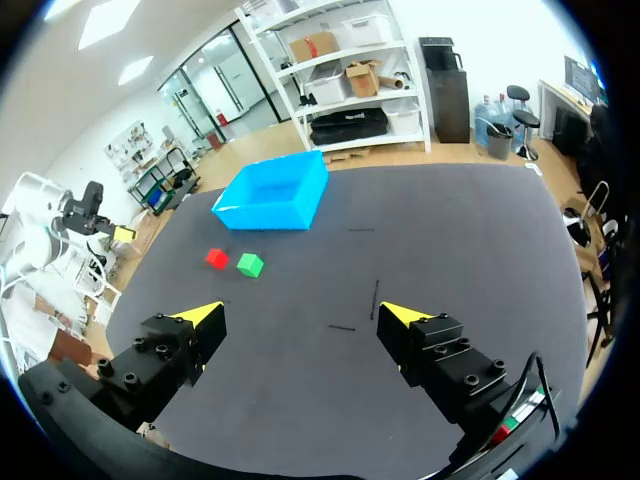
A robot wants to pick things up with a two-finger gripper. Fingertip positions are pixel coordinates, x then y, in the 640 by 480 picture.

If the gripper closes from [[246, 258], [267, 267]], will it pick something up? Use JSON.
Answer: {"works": true}

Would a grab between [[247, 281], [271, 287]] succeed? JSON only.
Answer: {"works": false, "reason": "misses"}

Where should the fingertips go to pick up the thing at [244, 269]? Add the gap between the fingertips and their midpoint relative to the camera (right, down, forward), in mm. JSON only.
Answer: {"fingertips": [[242, 287], [262, 249]], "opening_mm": 81, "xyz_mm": [-100, 63, 370]}

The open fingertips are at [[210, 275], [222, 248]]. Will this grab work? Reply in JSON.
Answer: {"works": true}

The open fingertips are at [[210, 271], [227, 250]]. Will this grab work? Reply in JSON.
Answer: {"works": true}

